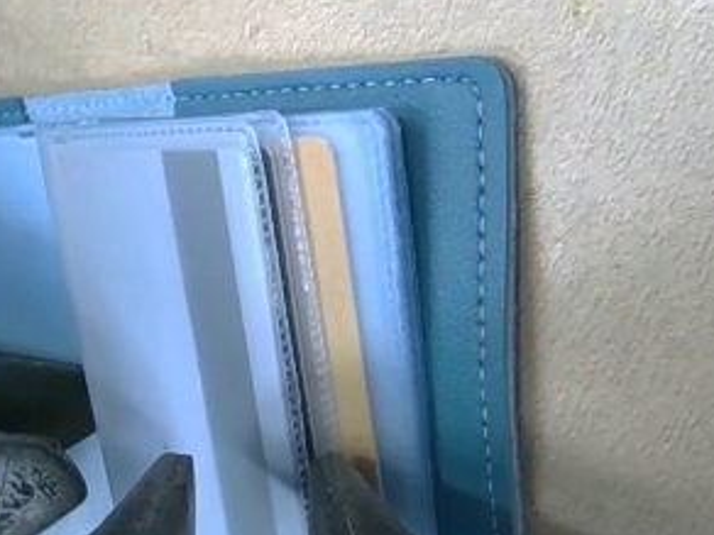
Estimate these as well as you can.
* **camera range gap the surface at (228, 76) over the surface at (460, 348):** 2.0 cm
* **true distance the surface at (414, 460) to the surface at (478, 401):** 1.3 cm
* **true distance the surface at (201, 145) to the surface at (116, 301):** 4.0 cm
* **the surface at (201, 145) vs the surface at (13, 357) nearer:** the surface at (201, 145)
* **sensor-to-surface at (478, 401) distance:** 13.6 cm
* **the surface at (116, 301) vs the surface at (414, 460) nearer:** the surface at (414, 460)
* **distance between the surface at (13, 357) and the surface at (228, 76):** 7.6 cm
